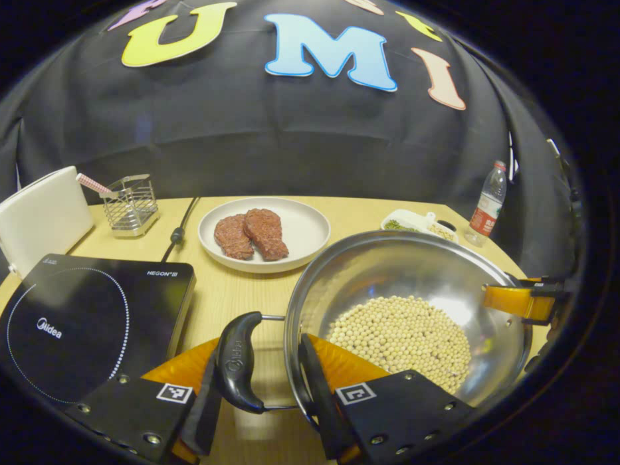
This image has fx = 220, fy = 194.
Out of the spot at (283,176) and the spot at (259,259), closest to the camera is the spot at (259,259).
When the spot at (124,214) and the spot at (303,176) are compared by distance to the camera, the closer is the spot at (124,214).
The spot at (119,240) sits 0.291 meters from the camera.
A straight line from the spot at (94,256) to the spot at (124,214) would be 0.117 meters long.
